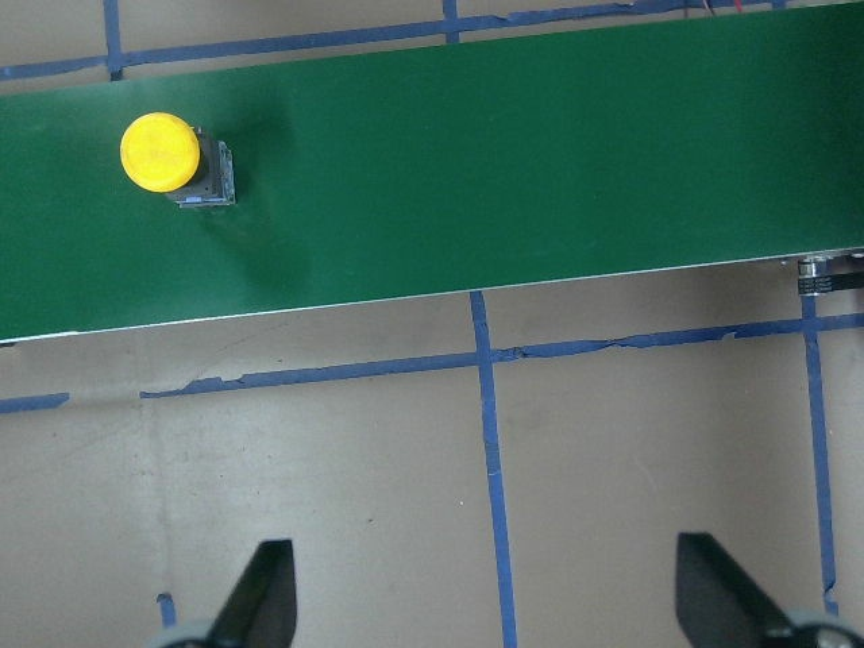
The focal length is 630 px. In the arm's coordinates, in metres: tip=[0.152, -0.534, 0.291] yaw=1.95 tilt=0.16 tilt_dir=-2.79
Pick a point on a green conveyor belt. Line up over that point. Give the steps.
Green conveyor belt: pixel (670, 145)
Where the gripper would land: (452, 421)
Offset right in the image ≈ 0.134 m
Offset up in the image ≈ 0.173 m
Image right, in the arm's axes = (cos(yaw), sin(yaw)) = (cos(1.95), sin(1.95)) = (-0.370, 0.929)
Image up, in the arm's axes = (-sin(yaw), cos(yaw)) = (-0.929, -0.370)
Move = offset right × image right + offset up × image up = 0.134 × (-0.370, 0.929) + 0.173 × (-0.929, -0.370) = (-0.210, 0.060) m
New position = tip + move = (0.152, -0.534) + (-0.210, 0.060) = (-0.058, -0.474) m
Length of the move = √((-0.210)² + 0.060²) = 0.218 m
Lined up before moving (within 0.02 m)? 0.218 ≥ 0.02, so no
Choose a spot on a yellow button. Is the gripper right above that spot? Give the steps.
Yellow button: pixel (159, 151)
Where the gripper would land: (452, 421)
Offset right in the image ≈ -0.149 m
Offset up in the image ≈ 0.157 m
Image right, in the arm's axes = (cos(yaw), sin(yaw)) = (cos(1.95), sin(1.95)) = (-0.370, 0.929)
Image up, in the arm's axes = (-sin(yaw), cos(yaw)) = (-0.929, -0.370)
Move = offset right × image right + offset up × image up = -0.149 × (-0.370, 0.929) + 0.157 × (-0.929, -0.370) = (-0.091, -0.197) m
New position = tip + move = (0.152, -0.534) + (-0.091, -0.197) = (0.061, -0.731) m
Length of the move = √((-0.091)² + (-0.197)²) = 0.217 m
Lined up (within 0.02 m)? 0.217 ≥ 0.02, so no
